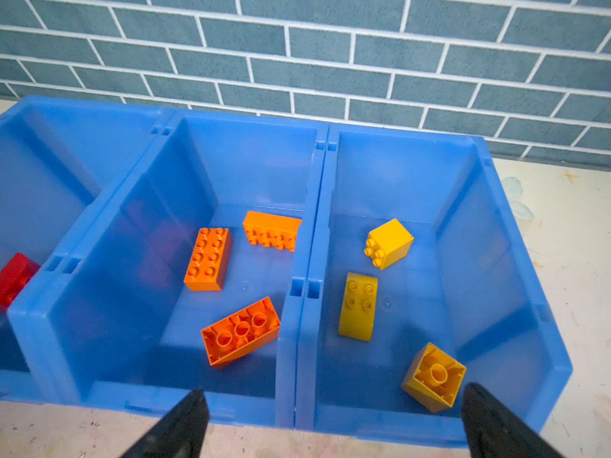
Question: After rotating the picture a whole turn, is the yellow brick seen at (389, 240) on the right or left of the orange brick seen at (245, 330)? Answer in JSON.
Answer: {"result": "right"}

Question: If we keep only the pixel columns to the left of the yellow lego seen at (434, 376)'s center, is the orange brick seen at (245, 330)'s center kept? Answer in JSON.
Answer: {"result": "yes"}

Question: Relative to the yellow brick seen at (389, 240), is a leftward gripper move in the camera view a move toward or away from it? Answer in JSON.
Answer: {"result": "away from"}

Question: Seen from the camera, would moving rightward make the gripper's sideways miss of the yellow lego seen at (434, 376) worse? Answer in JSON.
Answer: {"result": "no"}

